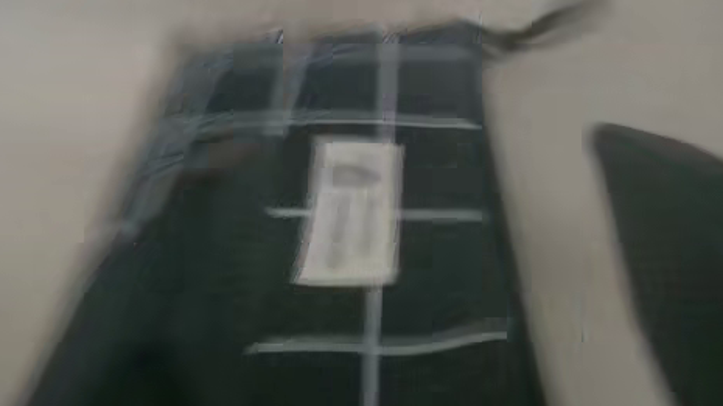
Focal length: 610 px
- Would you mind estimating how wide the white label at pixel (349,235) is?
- About 25 mm, judging by the image.
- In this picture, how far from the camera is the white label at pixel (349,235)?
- About 173 mm from the camera.
